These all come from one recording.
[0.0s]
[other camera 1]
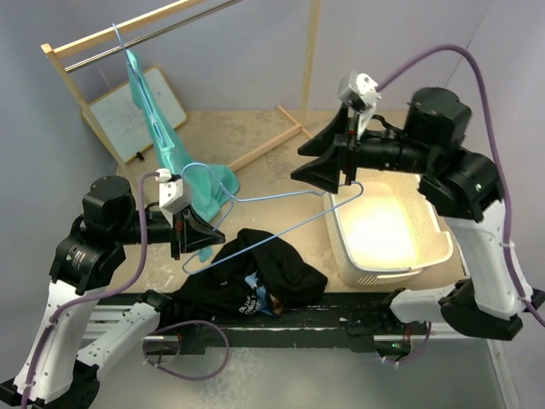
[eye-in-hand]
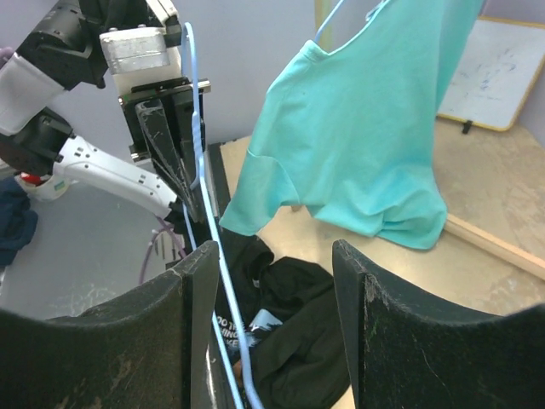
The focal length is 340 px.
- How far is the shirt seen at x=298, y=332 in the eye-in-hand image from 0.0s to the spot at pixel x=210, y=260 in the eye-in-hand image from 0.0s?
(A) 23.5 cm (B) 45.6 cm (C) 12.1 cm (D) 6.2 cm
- (B) 45.6 cm
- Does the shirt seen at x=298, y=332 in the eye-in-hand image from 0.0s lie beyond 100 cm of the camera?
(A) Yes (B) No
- (B) No
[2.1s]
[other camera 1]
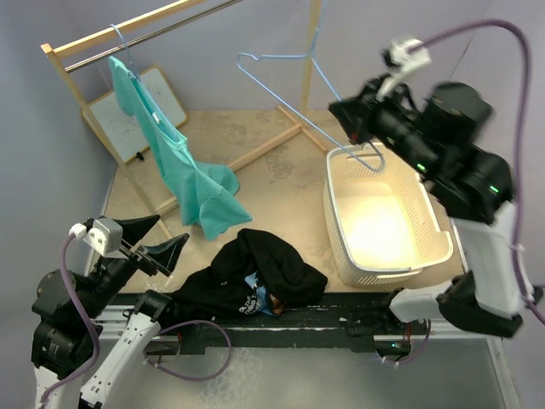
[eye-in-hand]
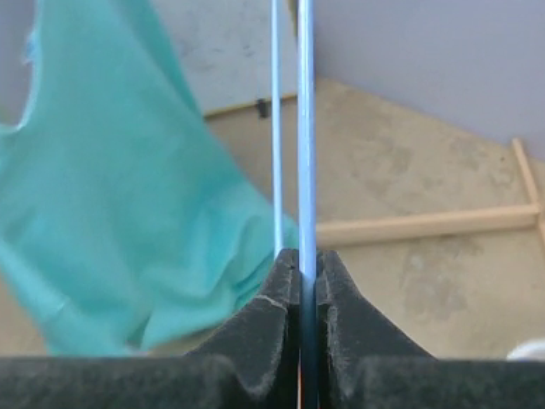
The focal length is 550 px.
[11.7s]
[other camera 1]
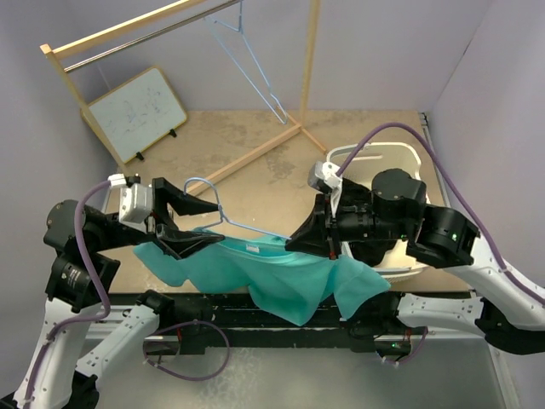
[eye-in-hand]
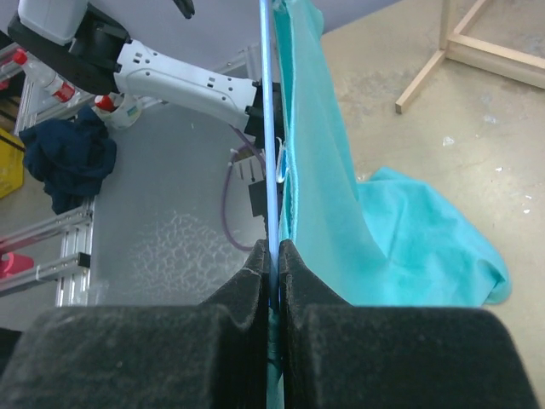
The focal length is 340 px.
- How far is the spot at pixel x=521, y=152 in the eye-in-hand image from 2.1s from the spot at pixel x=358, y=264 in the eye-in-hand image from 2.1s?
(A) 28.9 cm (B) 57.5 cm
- (A) 28.9 cm
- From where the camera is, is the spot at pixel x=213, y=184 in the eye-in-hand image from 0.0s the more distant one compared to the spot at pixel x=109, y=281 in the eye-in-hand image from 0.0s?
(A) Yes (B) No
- (A) Yes
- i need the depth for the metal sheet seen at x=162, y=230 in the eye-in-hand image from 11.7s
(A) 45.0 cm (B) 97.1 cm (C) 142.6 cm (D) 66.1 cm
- (D) 66.1 cm
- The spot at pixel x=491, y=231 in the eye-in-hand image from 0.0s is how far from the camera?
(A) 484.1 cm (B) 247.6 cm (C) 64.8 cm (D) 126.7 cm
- (C) 64.8 cm
